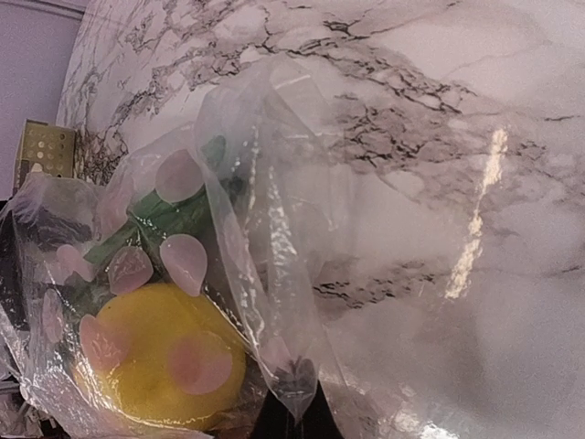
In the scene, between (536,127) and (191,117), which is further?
(191,117)

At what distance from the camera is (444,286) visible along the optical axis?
0.09m

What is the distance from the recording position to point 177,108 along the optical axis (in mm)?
189

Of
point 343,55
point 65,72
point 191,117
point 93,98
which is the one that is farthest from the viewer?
point 65,72

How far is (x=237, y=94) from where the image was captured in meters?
0.15

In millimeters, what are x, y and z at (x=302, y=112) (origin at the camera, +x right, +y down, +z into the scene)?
(7, -43, 125)

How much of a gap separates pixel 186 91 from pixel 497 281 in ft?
0.63

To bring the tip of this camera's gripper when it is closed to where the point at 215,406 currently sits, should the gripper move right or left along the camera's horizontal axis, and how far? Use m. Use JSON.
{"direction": "left", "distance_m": 0.030}

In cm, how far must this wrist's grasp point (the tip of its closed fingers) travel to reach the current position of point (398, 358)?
4.0

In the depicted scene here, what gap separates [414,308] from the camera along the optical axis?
3.81 inches

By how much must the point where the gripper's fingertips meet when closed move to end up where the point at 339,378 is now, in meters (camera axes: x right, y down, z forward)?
(0.021, 0.013, 0.021)

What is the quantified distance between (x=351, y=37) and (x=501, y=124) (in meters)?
0.07

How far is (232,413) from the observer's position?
0.12m

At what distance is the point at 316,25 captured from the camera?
0.12m

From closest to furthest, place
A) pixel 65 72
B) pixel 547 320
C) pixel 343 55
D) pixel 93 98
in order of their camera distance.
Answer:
1. pixel 547 320
2. pixel 343 55
3. pixel 93 98
4. pixel 65 72

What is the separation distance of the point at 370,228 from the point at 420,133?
0.122 ft

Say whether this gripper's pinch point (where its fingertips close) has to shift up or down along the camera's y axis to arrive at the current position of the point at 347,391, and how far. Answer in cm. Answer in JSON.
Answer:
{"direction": "down", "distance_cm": 1.8}

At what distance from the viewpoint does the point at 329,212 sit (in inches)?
4.64

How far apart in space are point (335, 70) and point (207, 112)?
0.08 meters

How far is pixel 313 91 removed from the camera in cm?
12.3

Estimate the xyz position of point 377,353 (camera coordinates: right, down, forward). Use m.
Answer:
(0.034, 0.050, 0.104)

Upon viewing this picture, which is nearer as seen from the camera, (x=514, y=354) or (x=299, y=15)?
(x=514, y=354)

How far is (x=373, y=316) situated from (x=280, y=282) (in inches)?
1.51

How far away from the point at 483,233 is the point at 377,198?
1.53 inches

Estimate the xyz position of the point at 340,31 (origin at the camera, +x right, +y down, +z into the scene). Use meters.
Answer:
(0.023, -0.077, 0.114)

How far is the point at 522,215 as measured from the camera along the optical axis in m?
0.07

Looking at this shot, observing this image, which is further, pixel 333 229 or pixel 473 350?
pixel 333 229
